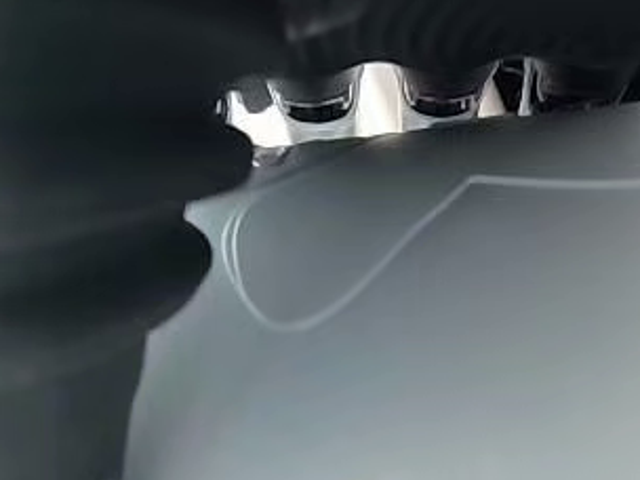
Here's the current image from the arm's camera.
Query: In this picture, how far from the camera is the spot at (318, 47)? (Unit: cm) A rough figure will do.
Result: About 8 centimetres
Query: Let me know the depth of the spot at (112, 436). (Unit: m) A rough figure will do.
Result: About 0.08 metres
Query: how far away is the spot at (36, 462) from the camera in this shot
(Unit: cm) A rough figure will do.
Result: About 7 centimetres
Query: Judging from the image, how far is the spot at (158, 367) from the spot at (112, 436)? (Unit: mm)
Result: About 18 millimetres
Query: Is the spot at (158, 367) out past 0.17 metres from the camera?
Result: No
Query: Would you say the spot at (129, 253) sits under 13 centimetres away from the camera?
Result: Yes
